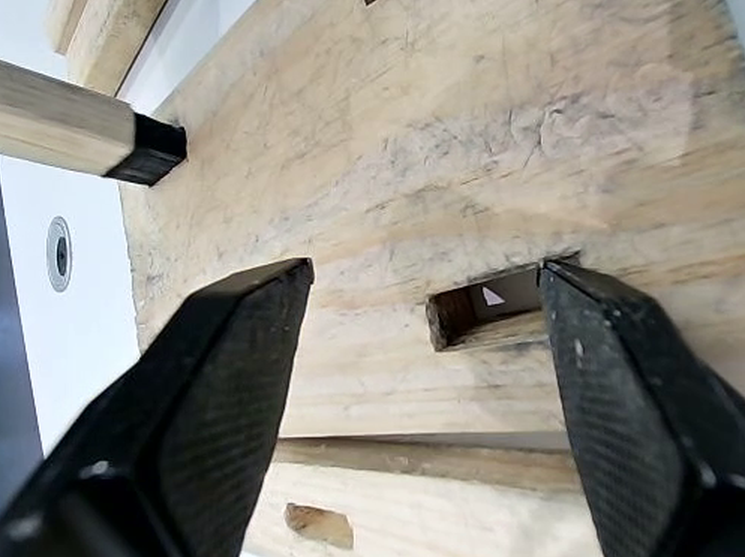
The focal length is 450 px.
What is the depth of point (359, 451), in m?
0.13
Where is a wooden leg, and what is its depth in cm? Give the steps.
Position in the image: (24, 114)
Edge pixels: (51, 163), (76, 86)
Apparent size = sqrt((76 - 51)^2 + (163 - 86)^2) = 81 px
Actual size: about 3.0 cm
Distance from the camera = focal length * actual size / apparent size = 450 * 3.0 / 81 = 16.7 cm
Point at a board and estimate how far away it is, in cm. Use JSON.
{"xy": [501, 99], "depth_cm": 10.0}
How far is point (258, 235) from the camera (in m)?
0.15
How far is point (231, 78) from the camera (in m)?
0.16
